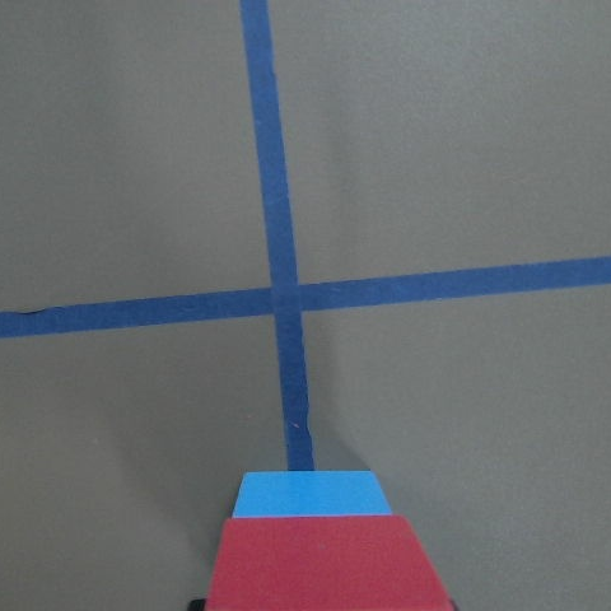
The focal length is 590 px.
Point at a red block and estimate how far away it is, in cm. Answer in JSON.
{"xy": [353, 563], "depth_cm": 15.4}
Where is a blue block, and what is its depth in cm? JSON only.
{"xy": [274, 493], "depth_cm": 20.0}
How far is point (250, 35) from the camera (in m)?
0.217
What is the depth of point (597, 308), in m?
0.218
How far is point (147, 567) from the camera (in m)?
0.225
